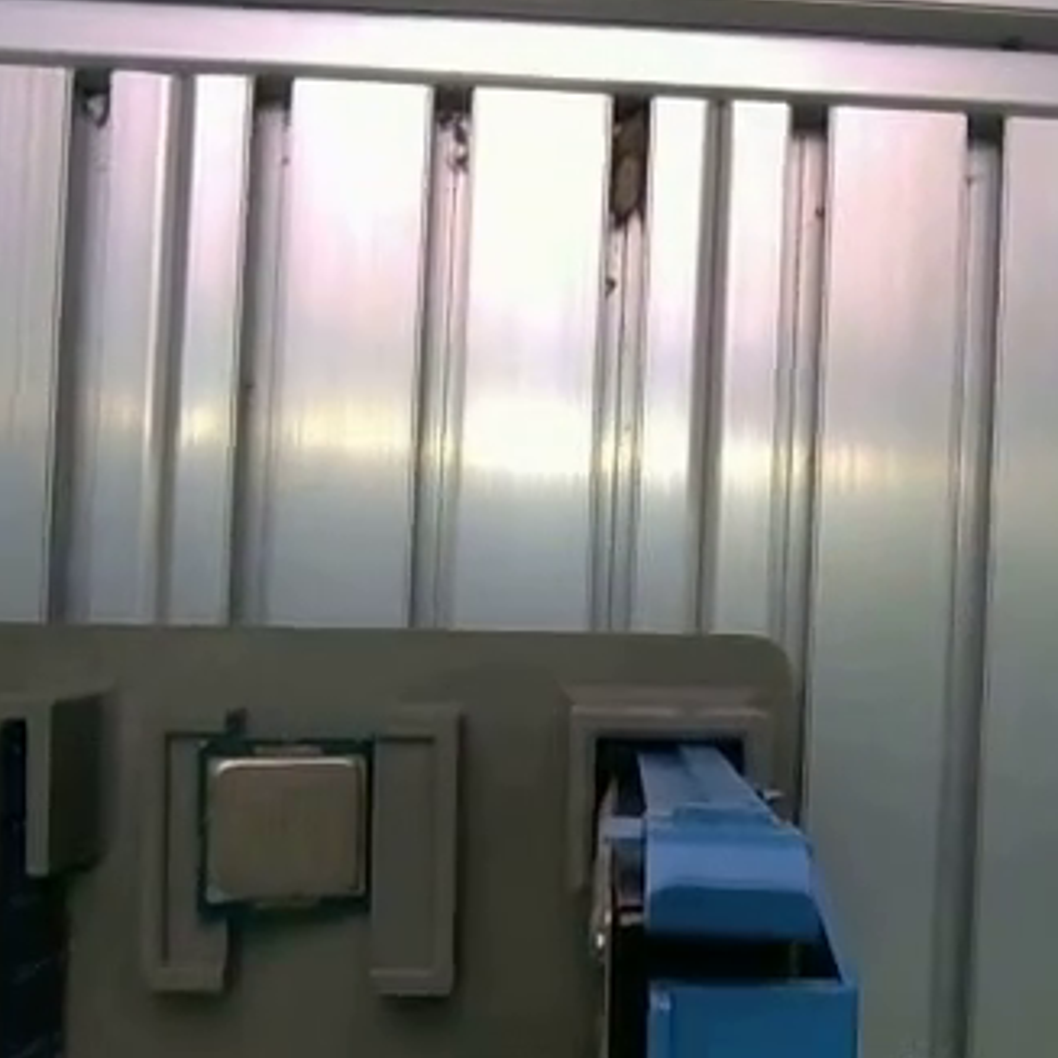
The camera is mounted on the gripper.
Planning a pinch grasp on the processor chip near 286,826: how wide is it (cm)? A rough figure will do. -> 3 cm
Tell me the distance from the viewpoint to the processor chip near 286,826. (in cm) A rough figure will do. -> 27 cm
